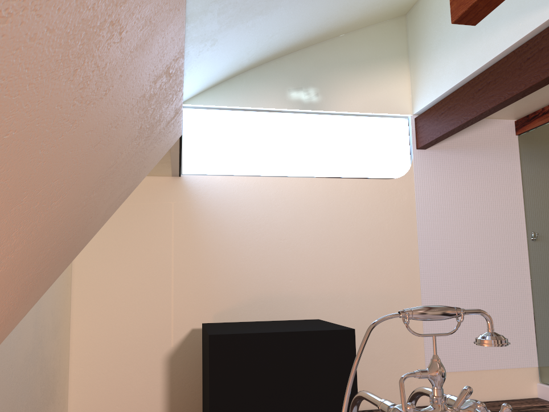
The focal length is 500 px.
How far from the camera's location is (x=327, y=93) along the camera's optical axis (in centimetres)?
447

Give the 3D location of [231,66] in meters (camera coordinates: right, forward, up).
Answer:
(-0.34, 4.08, 1.11)

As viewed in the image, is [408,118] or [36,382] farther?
[408,118]

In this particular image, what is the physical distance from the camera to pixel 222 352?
2.85 meters

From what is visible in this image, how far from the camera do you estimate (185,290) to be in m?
3.94

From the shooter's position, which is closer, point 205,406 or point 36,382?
point 36,382

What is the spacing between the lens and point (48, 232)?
1.10 metres

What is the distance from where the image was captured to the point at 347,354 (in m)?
2.98

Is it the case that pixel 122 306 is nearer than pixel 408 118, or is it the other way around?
pixel 122 306

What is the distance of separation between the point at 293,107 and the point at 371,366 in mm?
2281

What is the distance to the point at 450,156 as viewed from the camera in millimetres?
4570

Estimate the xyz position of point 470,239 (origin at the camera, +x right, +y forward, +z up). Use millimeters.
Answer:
(1740, 4460, -294)

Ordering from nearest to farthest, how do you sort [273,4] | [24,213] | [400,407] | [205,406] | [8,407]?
[24,213] < [400,407] < [8,407] < [205,406] < [273,4]

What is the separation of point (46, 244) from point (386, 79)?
3.98m

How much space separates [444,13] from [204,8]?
2160 millimetres

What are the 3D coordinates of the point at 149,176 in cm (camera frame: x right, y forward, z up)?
(-99, 403, 23)

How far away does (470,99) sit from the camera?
3715 millimetres

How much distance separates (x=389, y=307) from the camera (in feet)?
13.9

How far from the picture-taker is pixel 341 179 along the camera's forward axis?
14.2ft

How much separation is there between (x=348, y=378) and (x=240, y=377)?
0.65 meters

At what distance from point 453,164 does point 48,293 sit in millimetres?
3461

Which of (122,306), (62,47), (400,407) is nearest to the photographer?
(62,47)

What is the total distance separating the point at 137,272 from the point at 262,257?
99 centimetres
